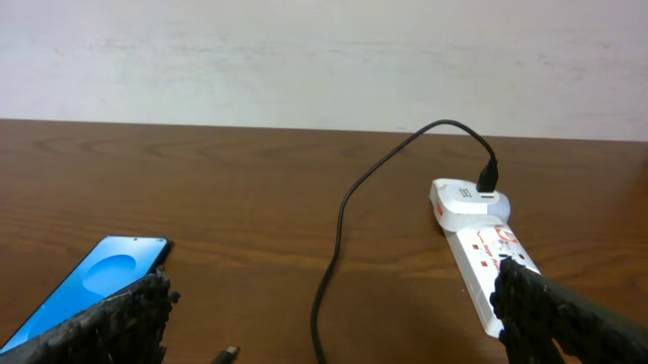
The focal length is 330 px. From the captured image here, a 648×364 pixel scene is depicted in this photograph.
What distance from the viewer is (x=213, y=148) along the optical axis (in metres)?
0.55

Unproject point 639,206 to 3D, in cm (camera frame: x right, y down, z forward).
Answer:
(41.0, 3.4, 41.9)

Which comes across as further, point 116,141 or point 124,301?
point 116,141

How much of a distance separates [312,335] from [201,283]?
0.12 meters

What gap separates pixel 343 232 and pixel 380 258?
2.13 inches

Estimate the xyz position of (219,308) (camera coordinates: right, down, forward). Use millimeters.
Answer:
(-88, 111, 282)

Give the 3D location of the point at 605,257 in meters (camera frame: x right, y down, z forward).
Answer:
(0.299, 0.081, 0.341)

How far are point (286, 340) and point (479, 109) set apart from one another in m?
0.53

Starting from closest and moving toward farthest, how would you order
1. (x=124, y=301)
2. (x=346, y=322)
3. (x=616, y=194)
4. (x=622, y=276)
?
(x=124, y=301), (x=346, y=322), (x=622, y=276), (x=616, y=194)

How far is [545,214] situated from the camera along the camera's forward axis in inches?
15.84

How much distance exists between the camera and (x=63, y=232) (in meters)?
0.36

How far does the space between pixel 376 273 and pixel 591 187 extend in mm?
367

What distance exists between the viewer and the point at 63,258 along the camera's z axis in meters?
0.33

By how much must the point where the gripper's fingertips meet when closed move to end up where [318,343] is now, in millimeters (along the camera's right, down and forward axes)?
(-2, 92, 161)

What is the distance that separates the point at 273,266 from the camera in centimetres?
32.4

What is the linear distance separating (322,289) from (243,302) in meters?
0.07

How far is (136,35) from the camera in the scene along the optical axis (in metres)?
0.55

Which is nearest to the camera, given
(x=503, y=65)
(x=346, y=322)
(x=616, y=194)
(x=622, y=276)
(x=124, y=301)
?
(x=124, y=301)

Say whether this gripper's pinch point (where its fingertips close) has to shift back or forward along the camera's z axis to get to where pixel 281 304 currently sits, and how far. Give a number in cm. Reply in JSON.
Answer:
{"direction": "forward", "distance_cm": 19.1}

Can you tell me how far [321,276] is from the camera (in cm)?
31.5

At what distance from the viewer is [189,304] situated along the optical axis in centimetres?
28.5

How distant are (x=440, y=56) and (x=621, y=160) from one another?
1.106ft

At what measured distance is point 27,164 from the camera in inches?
19.46

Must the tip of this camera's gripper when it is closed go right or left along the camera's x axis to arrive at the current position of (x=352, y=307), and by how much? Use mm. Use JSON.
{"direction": "right", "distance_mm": 28}

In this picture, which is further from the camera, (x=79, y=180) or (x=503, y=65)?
(x=503, y=65)

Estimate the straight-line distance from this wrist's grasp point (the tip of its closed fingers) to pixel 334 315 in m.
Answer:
0.20
